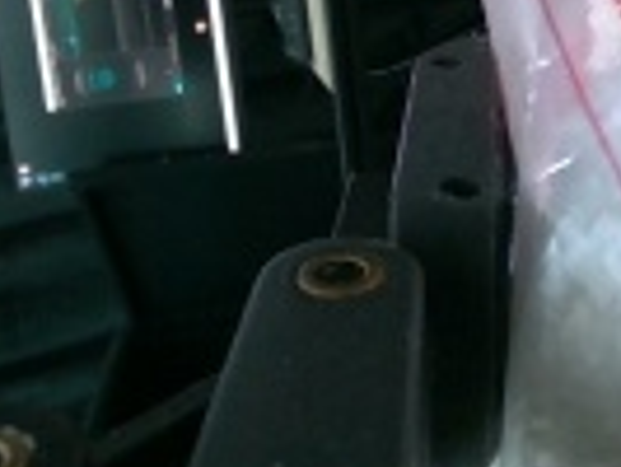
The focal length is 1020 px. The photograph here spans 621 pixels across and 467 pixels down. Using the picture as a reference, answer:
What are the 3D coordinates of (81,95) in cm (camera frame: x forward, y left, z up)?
(176.5, 36.6, 23.2)

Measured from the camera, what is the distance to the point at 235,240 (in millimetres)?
1893

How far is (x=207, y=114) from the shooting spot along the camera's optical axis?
1.770 meters

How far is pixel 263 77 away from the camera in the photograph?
5.991 ft

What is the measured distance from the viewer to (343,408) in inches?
2.58

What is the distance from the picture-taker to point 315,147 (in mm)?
1790

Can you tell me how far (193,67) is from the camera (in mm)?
1751

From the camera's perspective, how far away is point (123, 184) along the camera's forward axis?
1.807m

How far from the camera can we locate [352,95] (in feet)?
4.384

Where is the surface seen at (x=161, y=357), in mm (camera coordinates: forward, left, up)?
(2069, 271, -230)

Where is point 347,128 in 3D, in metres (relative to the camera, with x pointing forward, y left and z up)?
(1.330, -0.051, 0.137)

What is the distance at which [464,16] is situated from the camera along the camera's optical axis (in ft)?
5.851
